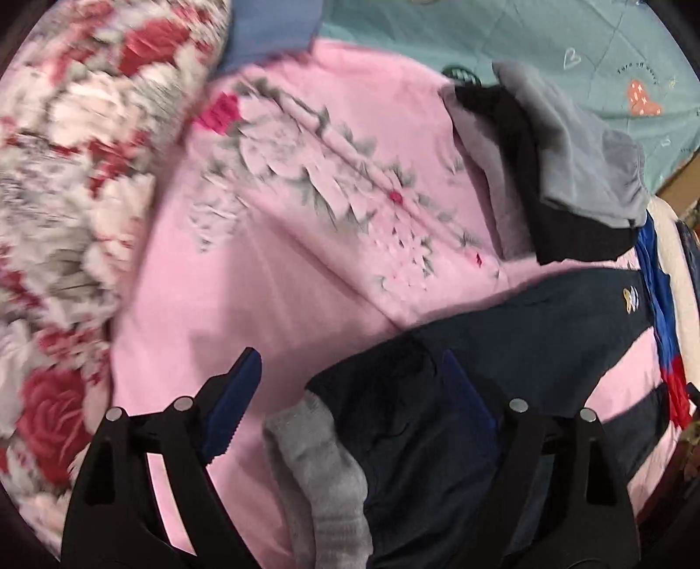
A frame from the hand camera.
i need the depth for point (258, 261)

I'd estimate 18.2 cm.

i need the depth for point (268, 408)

I'd estimate 15.0 cm.

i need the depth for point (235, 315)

I'd estimate 16.7 cm.

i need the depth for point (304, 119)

I'd estimate 22.0 cm.

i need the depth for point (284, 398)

I'd estimate 15.5 cm.

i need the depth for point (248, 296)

I'd estimate 17.3 cm.

